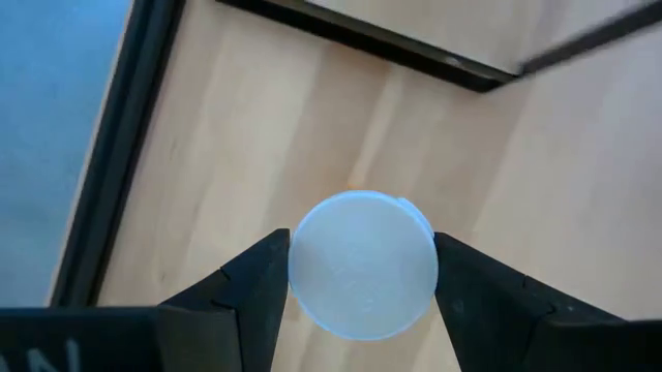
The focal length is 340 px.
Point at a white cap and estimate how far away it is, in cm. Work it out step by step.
Position in the image: (364, 265)
Opposite edges: (363, 191), (363, 339)
Apparent size = 339 - 191 = 148 px
Actual size ≈ 4.3 cm
Distance from the camera = focal length × actual size / apparent size = 340 × 4.3 / 148 = 9.9 cm
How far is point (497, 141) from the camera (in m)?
0.229
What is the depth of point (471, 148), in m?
0.230
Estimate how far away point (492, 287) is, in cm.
7.2
